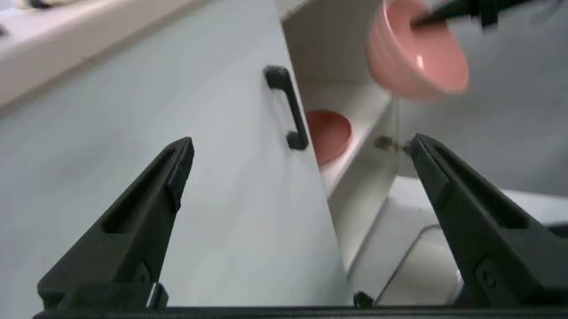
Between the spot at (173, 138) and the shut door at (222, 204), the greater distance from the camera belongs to the shut door at (222, 204).
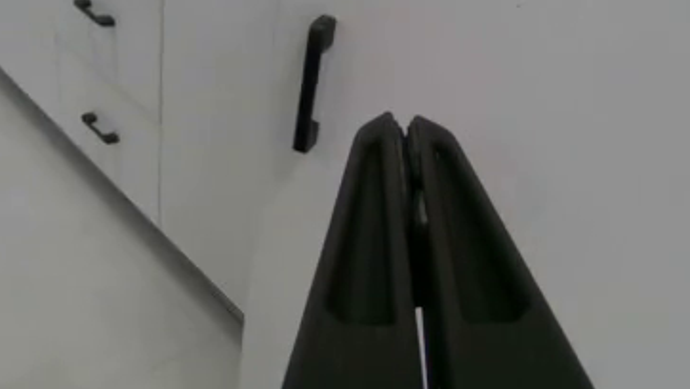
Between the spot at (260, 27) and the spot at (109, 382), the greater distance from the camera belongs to the spot at (109, 382).
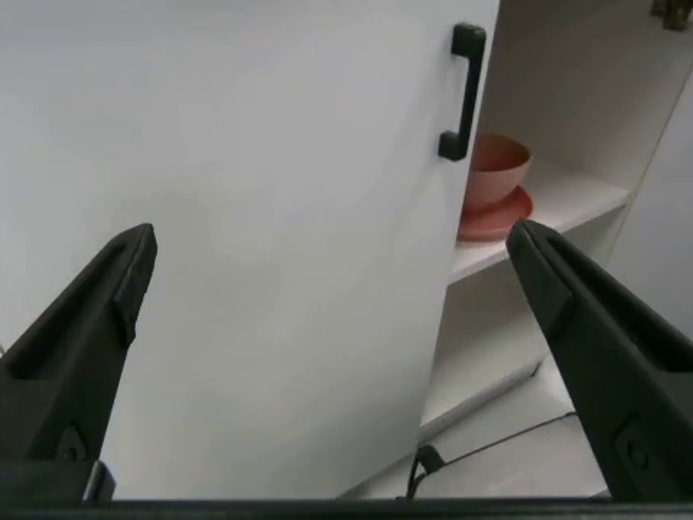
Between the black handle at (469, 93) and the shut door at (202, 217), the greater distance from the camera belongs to the black handle.
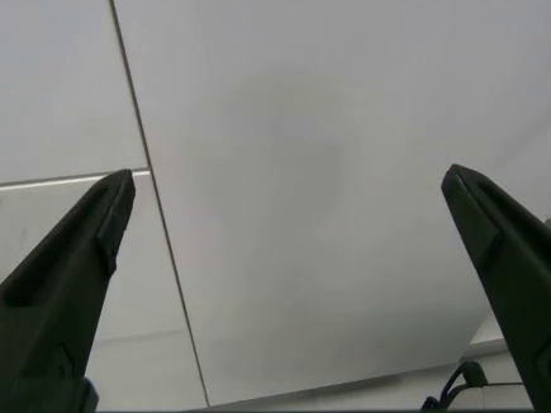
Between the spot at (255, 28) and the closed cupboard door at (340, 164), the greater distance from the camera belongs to the closed cupboard door at (340, 164).
